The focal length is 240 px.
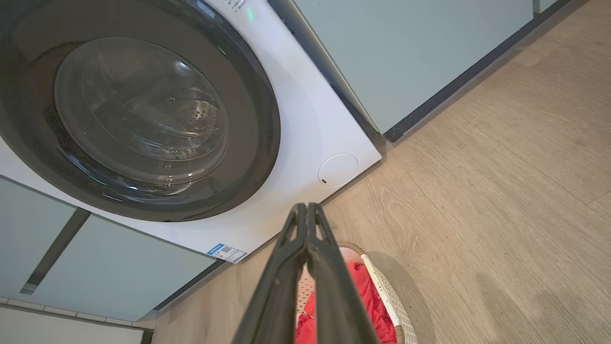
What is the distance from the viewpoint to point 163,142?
0.505 meters

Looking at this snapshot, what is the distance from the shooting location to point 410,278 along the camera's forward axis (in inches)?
18.57

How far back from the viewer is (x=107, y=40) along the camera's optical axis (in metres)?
0.357

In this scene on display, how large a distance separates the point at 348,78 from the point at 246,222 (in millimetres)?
473

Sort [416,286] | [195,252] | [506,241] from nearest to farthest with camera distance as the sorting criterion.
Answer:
[506,241], [416,286], [195,252]

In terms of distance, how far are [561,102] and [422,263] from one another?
1.440 feet

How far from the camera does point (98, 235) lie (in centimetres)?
61.0

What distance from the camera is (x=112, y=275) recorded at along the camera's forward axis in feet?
2.386

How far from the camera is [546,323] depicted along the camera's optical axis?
0.319 meters

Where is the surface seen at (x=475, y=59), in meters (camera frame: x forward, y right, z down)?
(0.542, 0.405, -0.260)

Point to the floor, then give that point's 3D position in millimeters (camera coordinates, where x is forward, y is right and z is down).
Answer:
[501,191], at (448, 386, 43)

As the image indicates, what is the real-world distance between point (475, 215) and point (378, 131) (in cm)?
28.3

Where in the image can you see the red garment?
(367, 291)

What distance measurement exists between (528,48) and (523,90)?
5.62 inches

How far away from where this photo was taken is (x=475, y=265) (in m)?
0.415

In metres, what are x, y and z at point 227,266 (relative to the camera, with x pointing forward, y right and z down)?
(0.890, -0.292, 0.366)

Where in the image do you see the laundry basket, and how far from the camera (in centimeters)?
[386,291], 35.1 centimeters

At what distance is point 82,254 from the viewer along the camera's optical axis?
641 millimetres

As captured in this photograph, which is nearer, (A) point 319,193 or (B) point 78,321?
(A) point 319,193

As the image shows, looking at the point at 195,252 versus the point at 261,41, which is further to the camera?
the point at 195,252
